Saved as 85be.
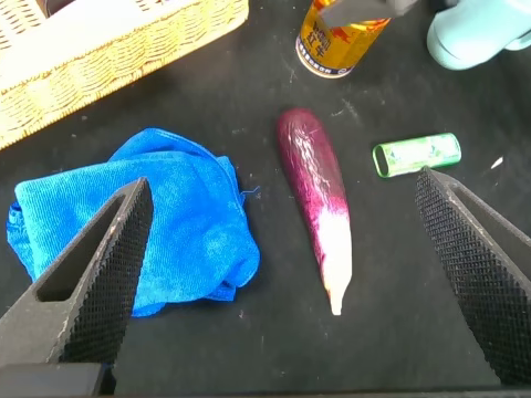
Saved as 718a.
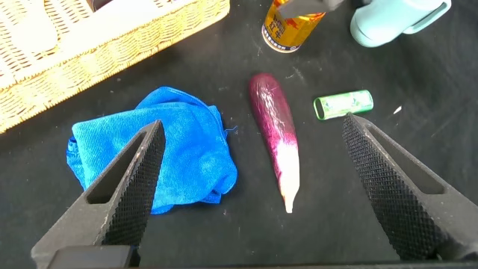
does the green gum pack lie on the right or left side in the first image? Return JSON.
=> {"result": "right"}
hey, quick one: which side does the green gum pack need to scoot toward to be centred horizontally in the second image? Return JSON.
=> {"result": "left"}
